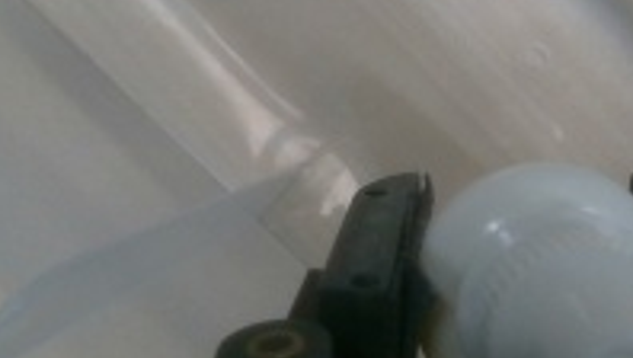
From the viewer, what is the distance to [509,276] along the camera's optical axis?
2.88 inches

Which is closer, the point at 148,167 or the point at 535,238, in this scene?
the point at 535,238

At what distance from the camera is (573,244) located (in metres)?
0.072

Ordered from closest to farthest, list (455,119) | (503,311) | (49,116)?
(503,311)
(455,119)
(49,116)

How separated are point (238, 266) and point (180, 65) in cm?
4.7

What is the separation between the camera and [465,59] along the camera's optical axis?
0.479 feet

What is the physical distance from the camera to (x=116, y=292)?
0.176m

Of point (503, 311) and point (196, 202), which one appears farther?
point (196, 202)

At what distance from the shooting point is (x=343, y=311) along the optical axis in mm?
75

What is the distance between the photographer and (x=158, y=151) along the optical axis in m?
0.167

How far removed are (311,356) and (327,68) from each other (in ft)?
0.308

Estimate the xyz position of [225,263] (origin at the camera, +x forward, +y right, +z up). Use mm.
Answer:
(168, -20, -20)

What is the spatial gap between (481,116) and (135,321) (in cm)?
9.5

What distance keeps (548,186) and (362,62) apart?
2.90 inches

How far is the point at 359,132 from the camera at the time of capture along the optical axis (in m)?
0.155

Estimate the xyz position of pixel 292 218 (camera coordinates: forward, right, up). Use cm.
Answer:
(16.2, -0.5, -0.9)

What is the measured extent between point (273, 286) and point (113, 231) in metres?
0.039

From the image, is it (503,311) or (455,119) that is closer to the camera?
(503,311)

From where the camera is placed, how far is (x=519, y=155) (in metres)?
0.147

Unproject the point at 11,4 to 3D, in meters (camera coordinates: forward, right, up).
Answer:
(0.170, -0.066, 0.038)

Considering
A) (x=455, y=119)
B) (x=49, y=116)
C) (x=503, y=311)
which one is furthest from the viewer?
(x=49, y=116)

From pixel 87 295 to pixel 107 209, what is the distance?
2.2cm

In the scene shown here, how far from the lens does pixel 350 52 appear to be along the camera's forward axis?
15.2 centimetres
